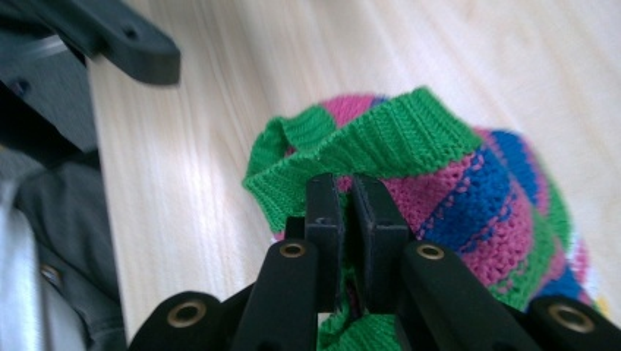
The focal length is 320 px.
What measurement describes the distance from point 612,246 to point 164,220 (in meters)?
0.222

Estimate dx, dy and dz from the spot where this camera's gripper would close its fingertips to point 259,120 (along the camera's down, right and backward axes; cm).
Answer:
(-3.8, -3.8, -7.2)

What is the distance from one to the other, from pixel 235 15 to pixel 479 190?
0.621 feet

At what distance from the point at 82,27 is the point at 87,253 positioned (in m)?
0.260

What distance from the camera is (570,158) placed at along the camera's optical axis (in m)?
0.161

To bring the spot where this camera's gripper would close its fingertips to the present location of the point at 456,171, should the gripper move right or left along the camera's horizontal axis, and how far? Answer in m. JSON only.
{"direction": "right", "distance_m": 0.033}

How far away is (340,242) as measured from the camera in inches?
2.98

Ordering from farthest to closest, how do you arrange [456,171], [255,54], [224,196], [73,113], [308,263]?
[73,113] → [255,54] → [224,196] → [456,171] → [308,263]

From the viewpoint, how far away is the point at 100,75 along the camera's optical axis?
0.205 metres

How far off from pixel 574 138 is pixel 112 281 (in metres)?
0.348

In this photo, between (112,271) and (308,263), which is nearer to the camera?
(308,263)

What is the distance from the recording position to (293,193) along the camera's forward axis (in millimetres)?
120

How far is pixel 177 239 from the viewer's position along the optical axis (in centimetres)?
16.9

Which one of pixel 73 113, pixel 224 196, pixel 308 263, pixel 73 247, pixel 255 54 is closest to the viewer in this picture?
pixel 308 263

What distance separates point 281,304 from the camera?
2.14 inches

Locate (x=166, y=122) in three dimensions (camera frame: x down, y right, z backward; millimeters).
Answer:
(-32, -86, -190)

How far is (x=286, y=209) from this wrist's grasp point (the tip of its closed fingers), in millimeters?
22

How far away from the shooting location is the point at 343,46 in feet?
0.634

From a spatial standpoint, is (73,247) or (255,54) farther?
(73,247)

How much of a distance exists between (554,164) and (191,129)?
19.7 centimetres

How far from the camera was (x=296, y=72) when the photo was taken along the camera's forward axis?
0.627 feet

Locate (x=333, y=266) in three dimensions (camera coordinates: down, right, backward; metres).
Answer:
(0.022, 0.006, -0.076)

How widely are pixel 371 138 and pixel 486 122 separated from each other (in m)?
0.109

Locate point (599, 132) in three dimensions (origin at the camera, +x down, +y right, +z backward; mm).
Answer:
(-22, 150, -163)

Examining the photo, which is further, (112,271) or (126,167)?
(112,271)

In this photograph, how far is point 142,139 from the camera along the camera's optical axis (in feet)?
0.617

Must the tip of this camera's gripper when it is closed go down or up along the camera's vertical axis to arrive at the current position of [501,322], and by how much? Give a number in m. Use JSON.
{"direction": "down", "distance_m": 0.016}
